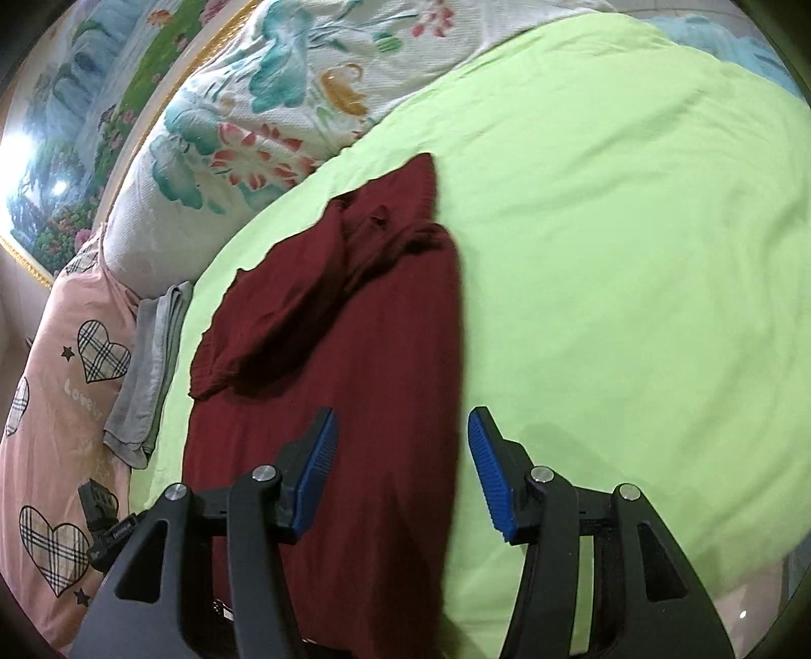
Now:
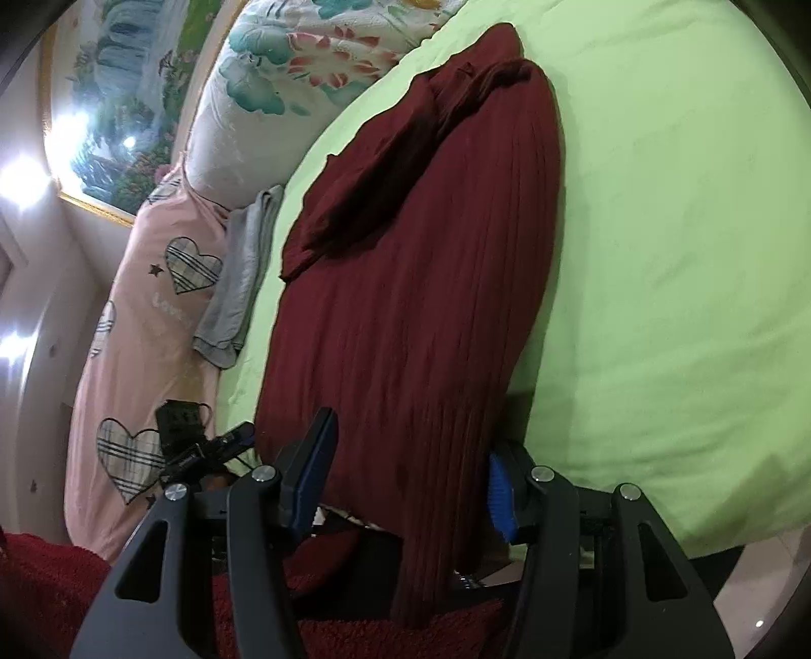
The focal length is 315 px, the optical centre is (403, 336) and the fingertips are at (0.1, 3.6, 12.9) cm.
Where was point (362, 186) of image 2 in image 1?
[274, 340]
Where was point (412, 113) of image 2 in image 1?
[324, 265]
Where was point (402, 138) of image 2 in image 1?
[312, 294]
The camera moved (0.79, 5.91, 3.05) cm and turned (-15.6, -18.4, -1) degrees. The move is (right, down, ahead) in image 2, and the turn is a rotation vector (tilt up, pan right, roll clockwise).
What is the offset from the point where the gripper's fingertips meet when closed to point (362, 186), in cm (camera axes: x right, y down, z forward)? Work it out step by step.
Match in image 1: (274, 340)
Lens distortion: too large to triangulate
Depth ≈ 26.0 cm
Right of the camera ≈ -3.7 cm
Down from the camera ≈ -13.5 cm
From the fingertips = (right, down, depth) - fingertips = (-3.7, -13.5, 26.0) - (0.1, 3.6, 12.9) = (-3.8, -17.1, 13.1) cm
Is that point where the fingertips would close? no
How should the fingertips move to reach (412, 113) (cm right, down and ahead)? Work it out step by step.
Match in image 1: (324, 265)
Lens distortion: too large to triangulate
Depth ≈ 22.7 cm
Right of the camera ≈ 0.8 cm
Down from the camera ≈ -19.6 cm
From the fingertips = (right, down, depth) - fingertips = (0.8, -19.6, 22.7) - (0.1, 3.6, 12.9) = (0.7, -23.2, 9.8) cm
Is that point where the fingertips would close? no
